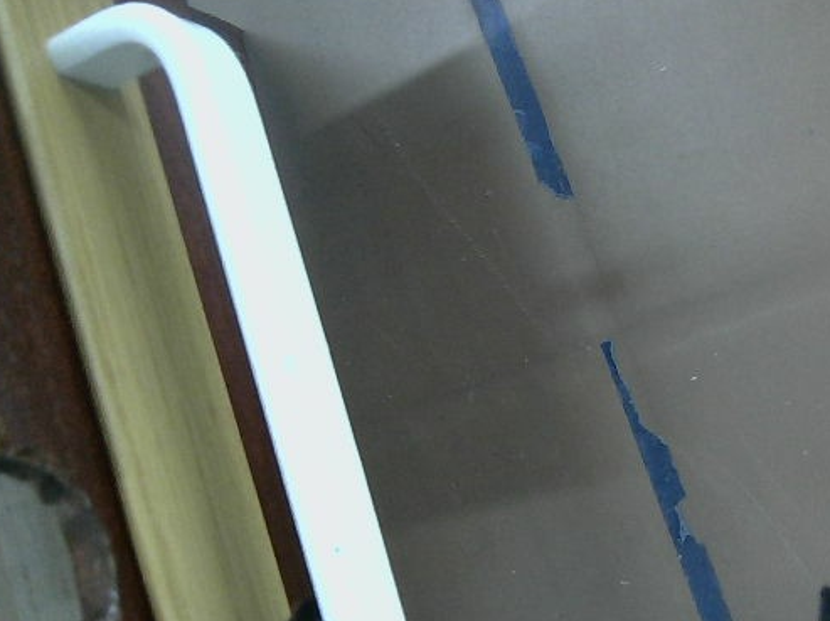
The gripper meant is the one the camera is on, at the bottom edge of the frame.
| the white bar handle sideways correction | 88mm to the left |
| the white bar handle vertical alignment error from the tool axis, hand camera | 117mm up |
